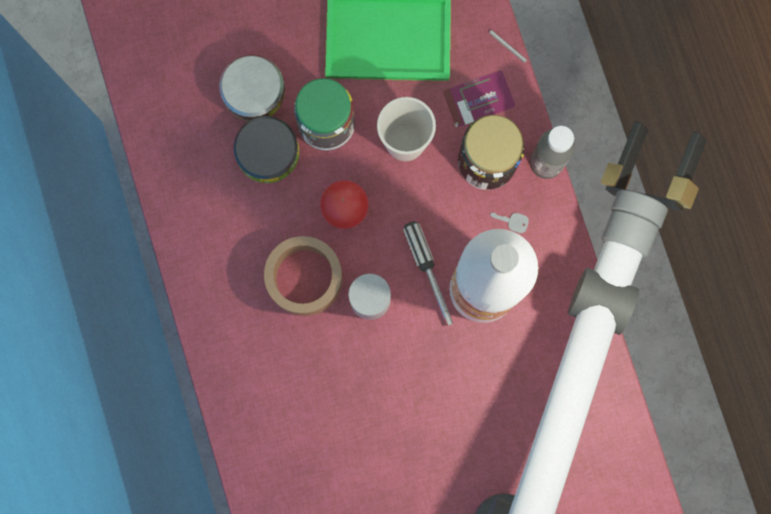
Input: Of the surface at <577, 189> and the bottle at <552, 152>, which one is farther from the camera?
Output: surface at <577, 189>
Input: Distance of the cup at <405, 128> from the lens in m? Number only.
Output: 1.67
Input: Camera-to-surface at <201, 180> range in m? Number only.
Output: 1.66
Input: Are the camera and the surface at <587, 389> separated by more than 3 m?
Output: Nope
Input: Please report the distance between the lens and the surface at <391, 409>. Answer in m. Number only.
Output: 1.62
Input: Range to the surface at <609, 331> in m? Number only.
Output: 1.49
